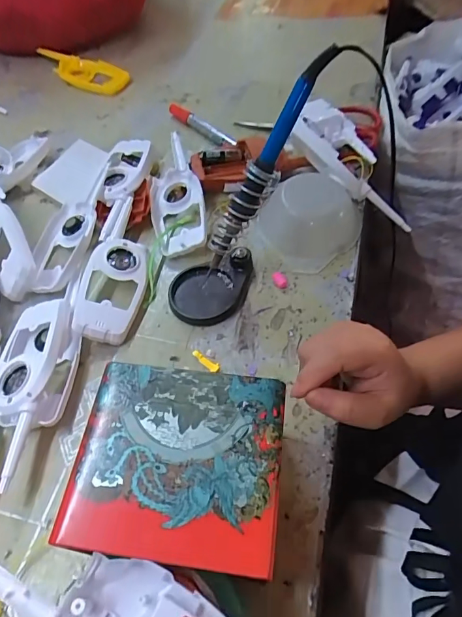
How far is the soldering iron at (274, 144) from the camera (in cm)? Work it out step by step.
Edges: (334, 44), (206, 273)
True size across the line of sight ≈ 21.7 cm
Apparent size = √((334 - 206)² + (273 - 44)²) = 262 px
Focal length ≈ 440 px
Depth = focal length × true size / apparent size = 440 × 21.7 / 262 = 36.4 cm
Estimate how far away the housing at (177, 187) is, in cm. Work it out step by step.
Edges: (172, 132), (180, 255)
True size across the line of sight ≈ 13.7 cm
Apparent size = √((180 - 172)² + (255 - 132)²) = 123 px
Depth = focal length × true size / apparent size = 440 × 13.7 / 123 = 49.0 cm
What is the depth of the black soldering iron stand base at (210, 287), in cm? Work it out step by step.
Edges: (169, 305), (253, 268)
True size across the line of sight ≈ 8.9 cm
Apparent size = √((253 - 169)² + (305 - 268)²) = 92 px
Depth = focal length × true size / apparent size = 440 × 8.9 / 92 = 42.6 cm
